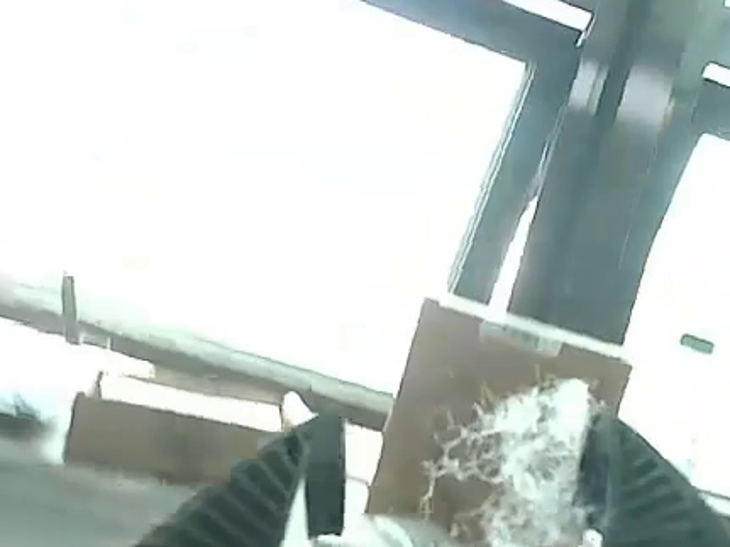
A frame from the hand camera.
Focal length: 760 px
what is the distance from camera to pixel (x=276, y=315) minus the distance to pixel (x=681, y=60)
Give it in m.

0.33 meters farther.

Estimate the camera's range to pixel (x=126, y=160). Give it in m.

1.55 meters from the camera.

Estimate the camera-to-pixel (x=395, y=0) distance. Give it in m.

Depth: 1.53 meters.

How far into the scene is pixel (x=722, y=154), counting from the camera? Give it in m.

About 1.51 meters from the camera.

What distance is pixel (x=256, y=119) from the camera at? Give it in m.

Roughly 1.55 meters.

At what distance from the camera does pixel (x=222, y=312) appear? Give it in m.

1.53 meters, roughly.

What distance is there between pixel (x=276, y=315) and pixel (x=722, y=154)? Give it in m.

I'd say 0.95 meters.

